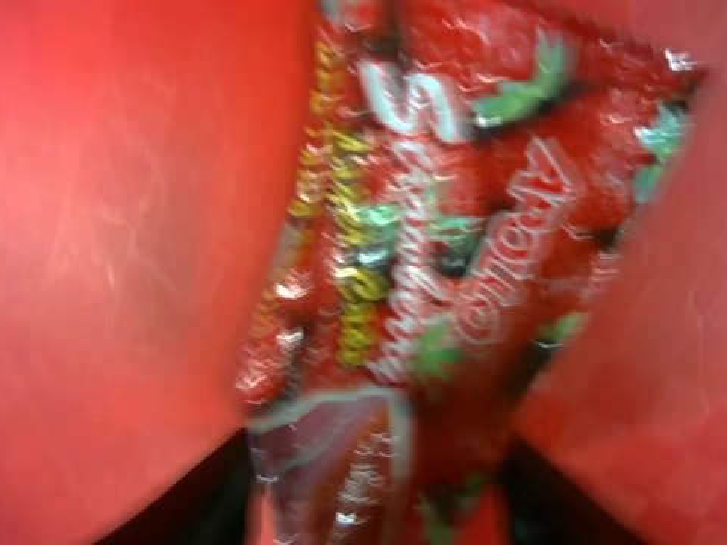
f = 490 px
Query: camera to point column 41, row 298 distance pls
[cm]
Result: 9.2 cm.
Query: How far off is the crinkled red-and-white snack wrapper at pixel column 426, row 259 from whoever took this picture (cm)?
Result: 7.9 cm.
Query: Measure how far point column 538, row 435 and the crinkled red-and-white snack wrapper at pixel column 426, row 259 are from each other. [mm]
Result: 45 mm.
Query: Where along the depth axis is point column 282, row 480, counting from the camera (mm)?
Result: 90 mm.
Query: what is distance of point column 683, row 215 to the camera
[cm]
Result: 8.4 cm.
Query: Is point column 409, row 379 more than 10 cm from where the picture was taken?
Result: Nope.
